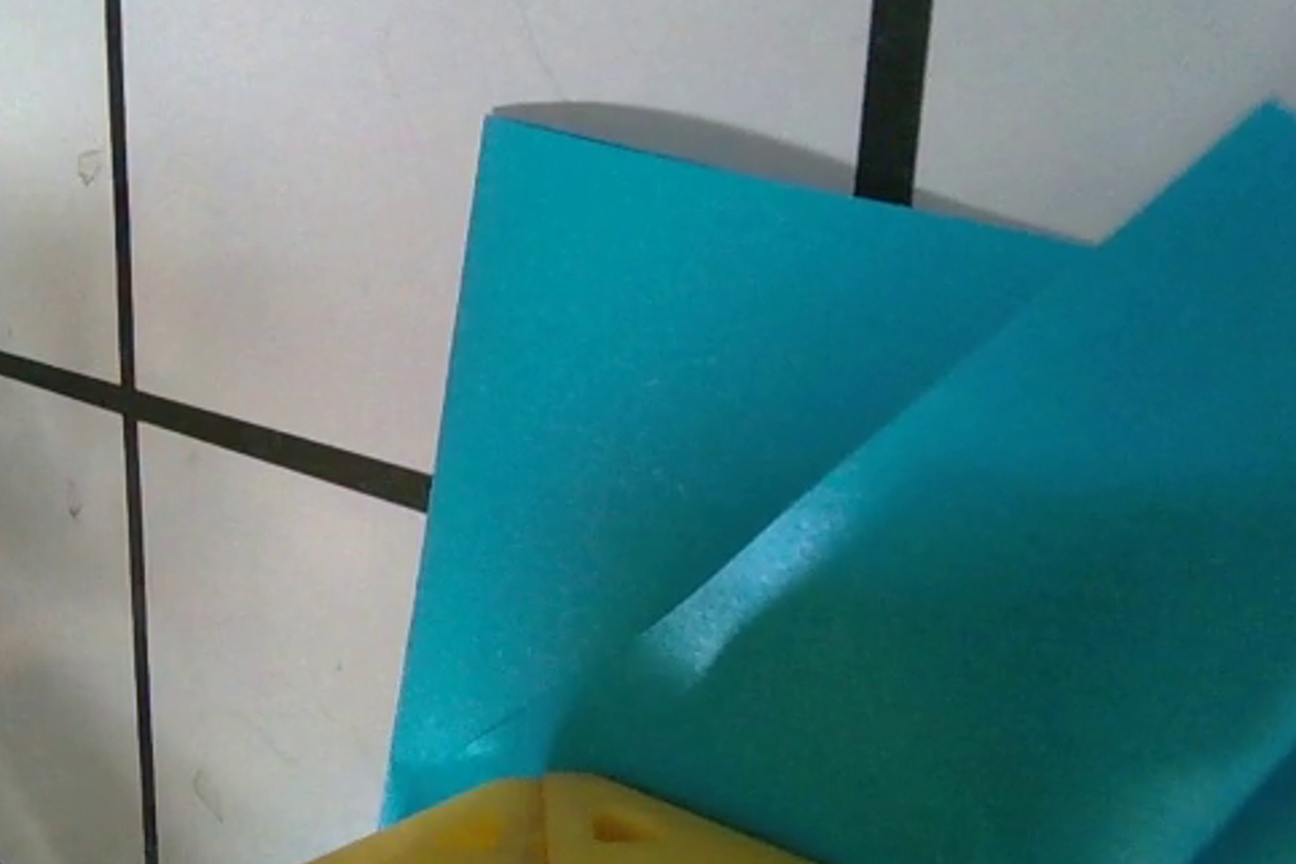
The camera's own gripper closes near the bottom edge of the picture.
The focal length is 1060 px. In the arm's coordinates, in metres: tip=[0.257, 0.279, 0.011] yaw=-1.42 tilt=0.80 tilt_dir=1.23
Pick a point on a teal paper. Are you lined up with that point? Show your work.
Teal paper: pixel (1039, 672)
Where the gripper would land if it went straight down: (571, 820)
Offset right in the image: about 0.041 m
Offset up in the image: about 0.023 m
Image right, in the arm's axes = (cos(yaw), sin(yaw)) = (cos(-1.42), sin(-1.42)) = (0.150, -0.989)
Image up, in the arm's axes = (-sin(yaw), cos(yaw)) = (0.989, 0.150)
Move = offset right * image right + offset up * image up = 0.041 * (0.150, -0.989) + 0.023 * (0.989, 0.150) = (0.029, -0.037) m
Goal = tip + move = (0.257, 0.279) + (0.029, -0.037) = (0.286, 0.242) m
Length of the move = sqrt(0.029^2 + (-0.037)^2) = 0.047 m
Lined up (within 0.02 m)? 0.047 >= 0.02, so no
